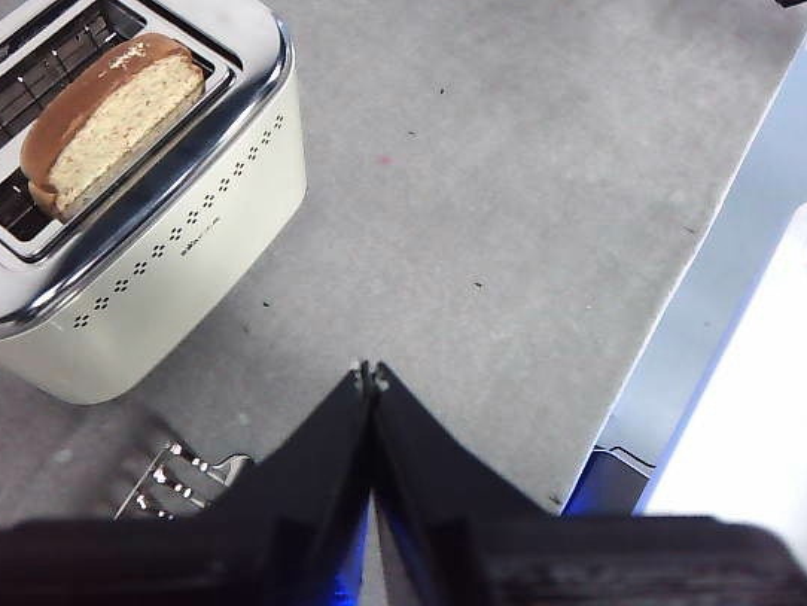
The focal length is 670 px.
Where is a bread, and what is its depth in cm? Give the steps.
Location: (136, 91)
Edges: (30, 190), (182, 45)
Apparent size = sqrt((182 - 30)**2 + (190 - 45)**2) = 210 px
Physical size ~ 10.0 cm
Depth = focal length * physical size / apparent size = 670 * 10.0 / 210 = 31.9 cm
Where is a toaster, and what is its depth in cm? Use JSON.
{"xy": [76, 304], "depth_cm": 34.6}
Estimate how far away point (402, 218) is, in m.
0.554
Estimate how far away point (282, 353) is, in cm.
50.3
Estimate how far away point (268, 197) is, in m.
0.464
